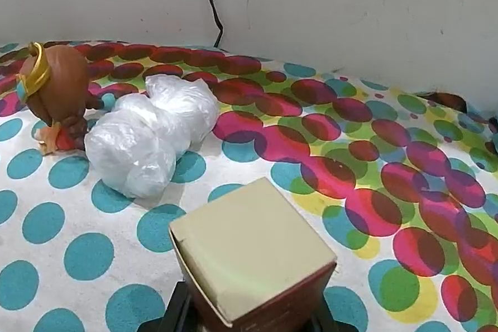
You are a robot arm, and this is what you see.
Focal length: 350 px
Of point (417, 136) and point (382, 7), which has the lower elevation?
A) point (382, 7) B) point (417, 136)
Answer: B) point (417, 136)
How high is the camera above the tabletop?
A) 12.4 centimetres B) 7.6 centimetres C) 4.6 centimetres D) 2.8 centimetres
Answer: A) 12.4 centimetres
